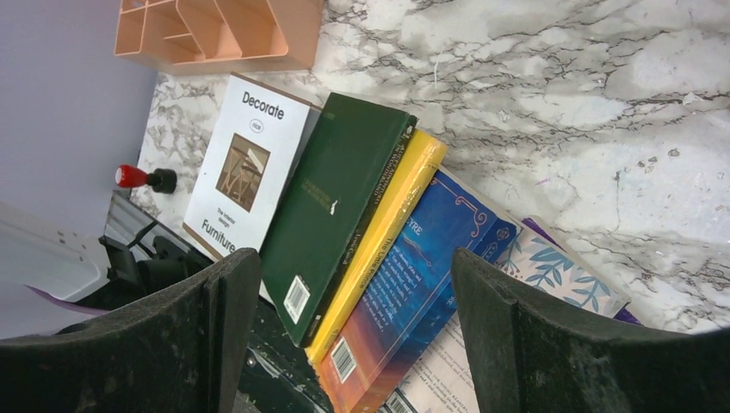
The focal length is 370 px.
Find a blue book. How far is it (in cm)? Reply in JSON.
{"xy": [406, 305], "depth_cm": 27.3}
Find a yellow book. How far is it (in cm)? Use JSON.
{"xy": [424, 154], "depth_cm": 28.6}
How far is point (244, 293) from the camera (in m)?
0.129
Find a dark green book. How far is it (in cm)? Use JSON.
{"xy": [363, 131], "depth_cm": 33.1}
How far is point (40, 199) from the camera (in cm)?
63.2
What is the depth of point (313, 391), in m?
0.415
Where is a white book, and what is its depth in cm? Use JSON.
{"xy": [262, 131], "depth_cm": 43.1}
